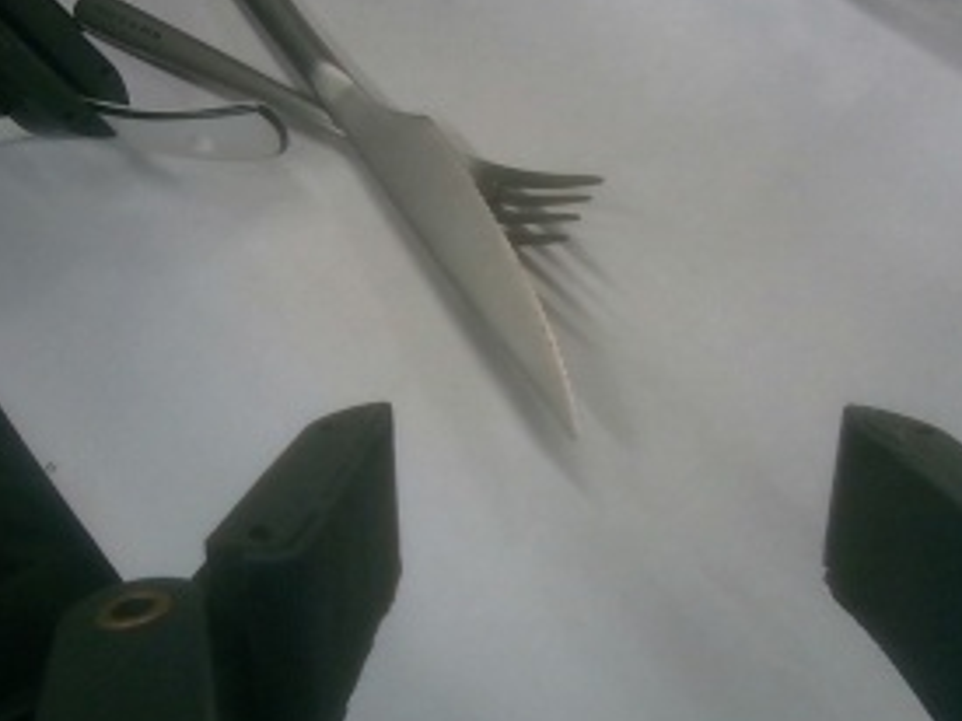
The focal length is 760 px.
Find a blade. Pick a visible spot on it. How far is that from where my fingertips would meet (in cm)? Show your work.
Where the fingertips would meet: at (604, 447), depth ≈ 11.2 cm
Blade: at (404, 148), depth ≈ 19.7 cm
Forward = object depth − fingertip depth = 19.7 − 11.2 = 8.5 cm
Right of the fingertips ≈ -4.5 cm
Down from the fingertips ≈ -7.2 cm
Straight-line distance = √(forward² + right² + down²) = √(8.5² + (-4.5)² + (-7.2)²) = 12.0 cm
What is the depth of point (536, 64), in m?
0.213
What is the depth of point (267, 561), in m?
0.066
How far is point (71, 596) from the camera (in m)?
0.237
